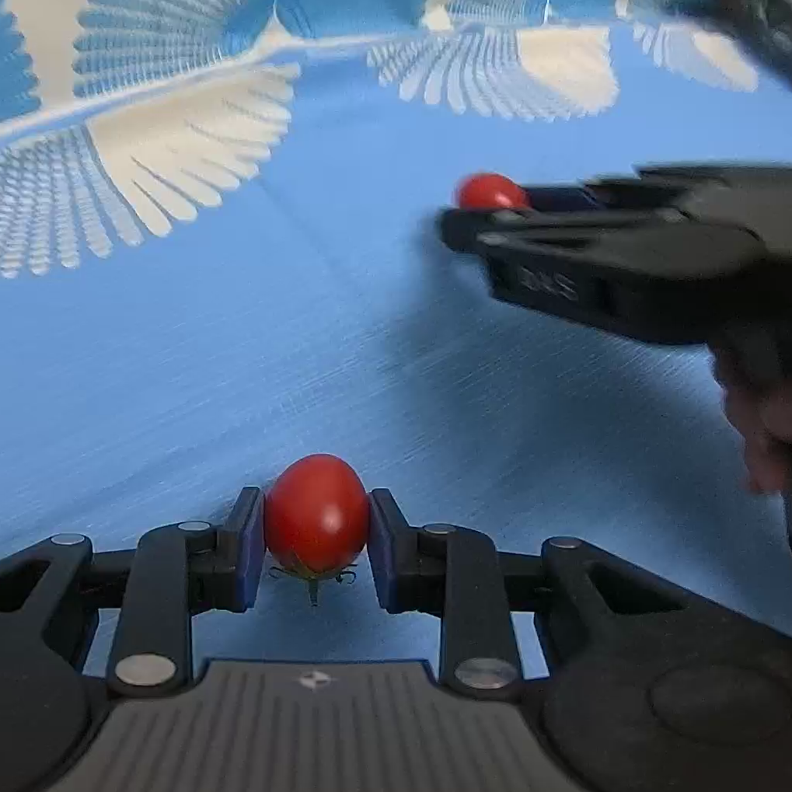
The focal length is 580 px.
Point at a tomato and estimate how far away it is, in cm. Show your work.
Pixel: (315, 504)
Opposite edges: (275, 559), (360, 482)
Size in the image = sqrt((360 - 275)^2 + (559 - 482)^2) = 115 px
True size ≈ 2.9 cm
Distance from the camera = focal length * true size / size in the image = 580 * 2.9 / 115 = 14.6 cm
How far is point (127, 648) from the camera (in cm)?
6.4
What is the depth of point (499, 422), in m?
0.196
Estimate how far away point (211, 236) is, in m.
0.244
